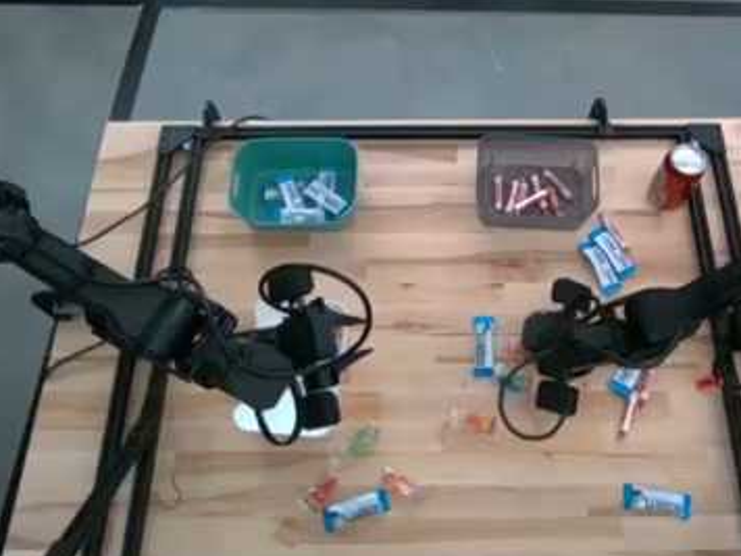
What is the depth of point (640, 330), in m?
0.786
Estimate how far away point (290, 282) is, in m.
0.762
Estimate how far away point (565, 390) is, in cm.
89.0
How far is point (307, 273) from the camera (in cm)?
76.6
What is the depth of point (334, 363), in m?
0.754
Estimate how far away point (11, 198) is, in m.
0.690
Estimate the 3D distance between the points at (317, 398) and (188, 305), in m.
0.176
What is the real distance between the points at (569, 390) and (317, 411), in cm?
35.4
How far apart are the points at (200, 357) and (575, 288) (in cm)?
52.4
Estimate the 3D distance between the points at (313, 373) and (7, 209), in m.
0.358
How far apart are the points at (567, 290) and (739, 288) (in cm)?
26.0
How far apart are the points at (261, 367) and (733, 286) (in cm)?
50.6
